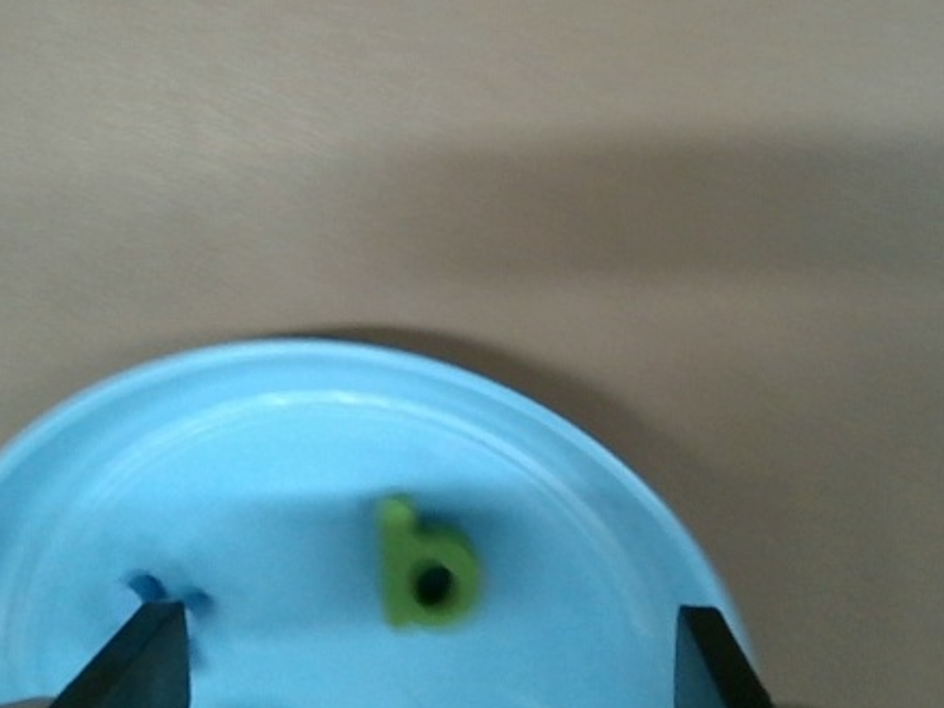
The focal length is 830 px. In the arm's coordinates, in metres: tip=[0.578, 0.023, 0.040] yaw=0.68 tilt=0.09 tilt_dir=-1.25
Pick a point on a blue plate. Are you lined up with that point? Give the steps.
Blue plate: at (26, 524)
Going straight down, the gripper lands at: (444, 575)
Offset right in the image ≈ -0.100 m
Offset up in the image ≈ 0.014 m
Image right, in the arm's axes = (cos(yaw), sin(yaw)) = (cos(0.68), sin(0.68)) = (0.778, 0.629)
Image up, in the arm's axes = (-sin(yaw), cos(yaw)) = (-0.629, 0.778)
Move = offset right * image right + offset up * image up = -0.100 * (0.778, 0.629) + 0.014 * (-0.629, 0.778) = (-0.087, -0.052) m
Goal = tip + move = (0.578, 0.023) + (-0.087, -0.052) = (0.491, -0.029) m
Distance to move = sqrt((-0.087)^2 + (-0.052)^2) = 0.101 m
Lined up (within 0.02 m)? 0.101 >= 0.02, so no
